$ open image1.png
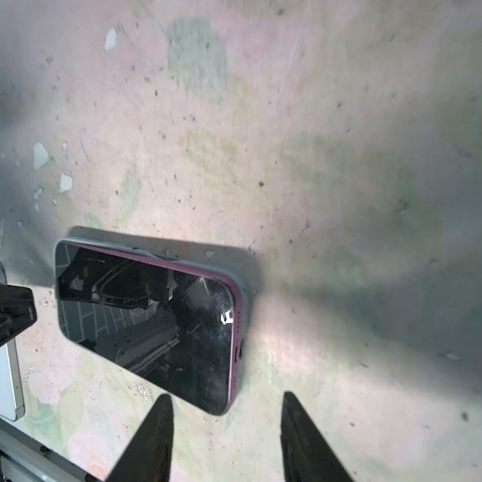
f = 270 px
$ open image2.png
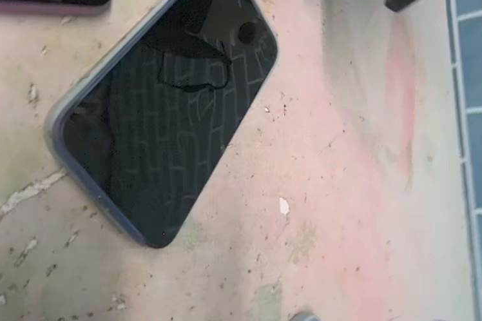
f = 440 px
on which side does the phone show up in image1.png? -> Left
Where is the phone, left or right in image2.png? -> Left
